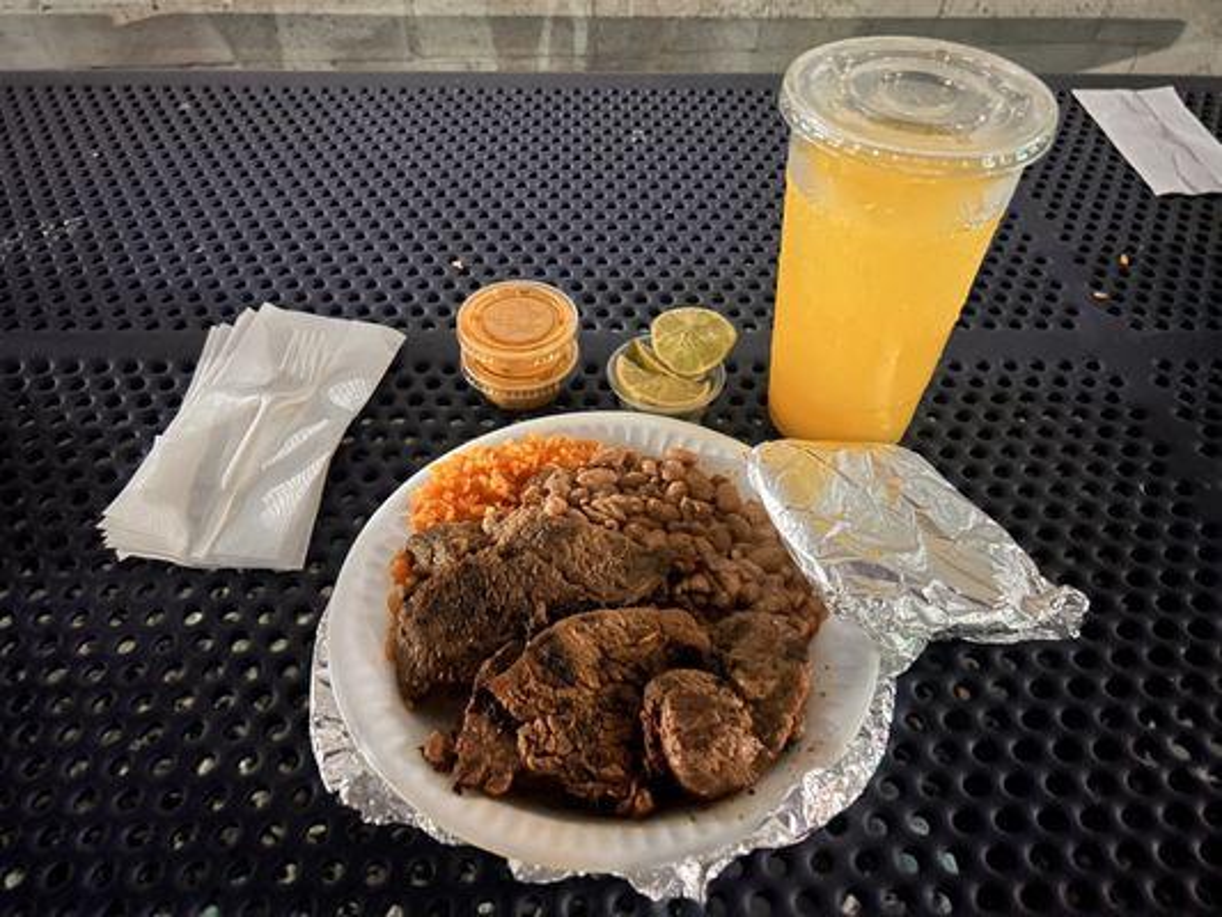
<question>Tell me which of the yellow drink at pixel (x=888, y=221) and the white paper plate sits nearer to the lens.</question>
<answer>The white paper plate.</answer>
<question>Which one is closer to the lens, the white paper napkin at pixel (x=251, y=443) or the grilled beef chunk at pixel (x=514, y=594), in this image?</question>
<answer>The grilled beef chunk.</answer>
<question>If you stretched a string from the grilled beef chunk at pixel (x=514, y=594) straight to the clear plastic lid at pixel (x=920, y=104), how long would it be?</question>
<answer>252 millimetres.</answer>
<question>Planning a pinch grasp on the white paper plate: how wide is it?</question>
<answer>186 millimetres.</answer>
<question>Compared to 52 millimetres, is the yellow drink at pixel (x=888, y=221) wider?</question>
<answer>Yes.</answer>
